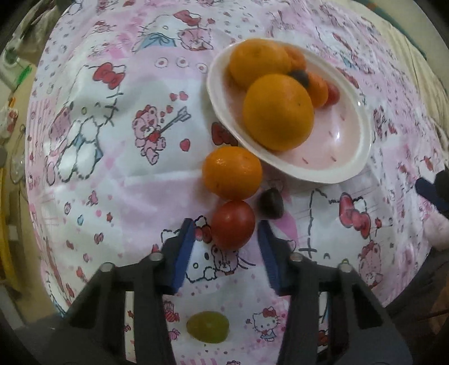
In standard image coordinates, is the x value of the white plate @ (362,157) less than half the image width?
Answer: no
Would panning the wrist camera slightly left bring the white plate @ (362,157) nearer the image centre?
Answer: no
